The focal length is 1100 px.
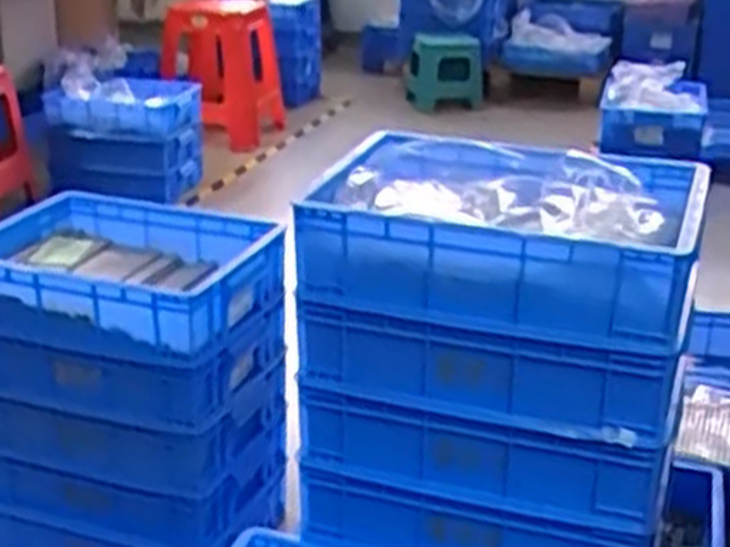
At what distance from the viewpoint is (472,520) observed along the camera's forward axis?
1196mm

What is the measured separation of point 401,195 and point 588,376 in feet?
1.02

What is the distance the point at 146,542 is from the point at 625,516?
2.432 ft

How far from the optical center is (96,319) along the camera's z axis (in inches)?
58.09

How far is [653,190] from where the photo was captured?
4.115 feet

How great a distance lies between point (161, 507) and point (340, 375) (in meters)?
0.50

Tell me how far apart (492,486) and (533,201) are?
1.020 ft

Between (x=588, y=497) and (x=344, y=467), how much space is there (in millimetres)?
270

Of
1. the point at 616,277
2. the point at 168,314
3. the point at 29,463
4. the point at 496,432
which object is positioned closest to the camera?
the point at 616,277

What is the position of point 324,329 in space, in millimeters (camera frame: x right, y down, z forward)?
(-43, 60, 1178)

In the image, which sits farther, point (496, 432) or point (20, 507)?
point (20, 507)

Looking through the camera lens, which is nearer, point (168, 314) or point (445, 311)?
point (445, 311)

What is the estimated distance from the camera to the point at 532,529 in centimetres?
117.1

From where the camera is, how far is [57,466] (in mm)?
1579

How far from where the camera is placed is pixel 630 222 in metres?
1.11

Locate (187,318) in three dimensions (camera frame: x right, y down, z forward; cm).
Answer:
(-23.1, 5.8, 143.6)

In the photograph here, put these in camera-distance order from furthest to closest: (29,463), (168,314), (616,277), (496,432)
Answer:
(29,463)
(168,314)
(496,432)
(616,277)

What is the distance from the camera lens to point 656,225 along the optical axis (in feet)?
3.68

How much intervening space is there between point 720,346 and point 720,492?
683 millimetres

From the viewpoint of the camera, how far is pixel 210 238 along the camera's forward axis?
1687 mm

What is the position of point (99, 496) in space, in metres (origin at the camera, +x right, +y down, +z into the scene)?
(-0.379, 0.318, 1.577)

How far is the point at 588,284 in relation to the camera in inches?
41.54
